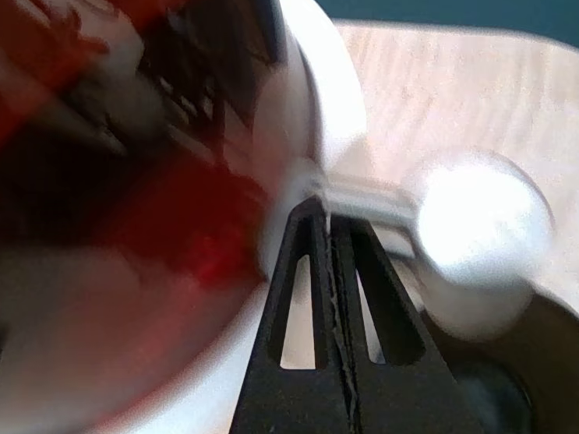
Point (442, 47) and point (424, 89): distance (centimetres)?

4.5cm.

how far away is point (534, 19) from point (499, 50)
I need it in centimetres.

44.7cm.

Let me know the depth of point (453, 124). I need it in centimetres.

42.1cm.

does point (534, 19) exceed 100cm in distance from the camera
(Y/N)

N.

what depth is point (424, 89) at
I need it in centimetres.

44.2cm.

